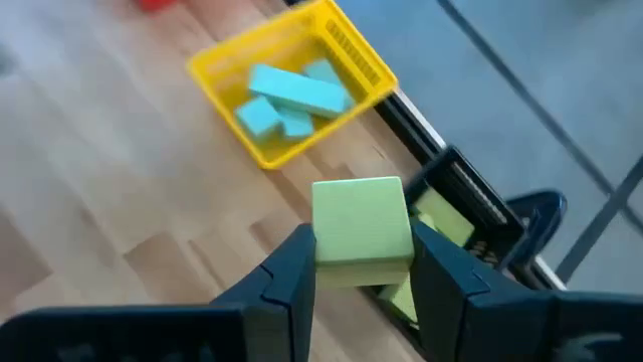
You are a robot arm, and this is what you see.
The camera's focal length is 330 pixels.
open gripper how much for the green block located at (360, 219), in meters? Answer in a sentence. The green block located at (360, 219) is roughly 0.028 m across.
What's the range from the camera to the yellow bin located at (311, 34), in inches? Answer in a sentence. The yellow bin located at (311, 34) appears at a camera distance of 13.4 in.
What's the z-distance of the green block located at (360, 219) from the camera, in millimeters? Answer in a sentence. The camera is separated from the green block located at (360, 219) by 100 mm.
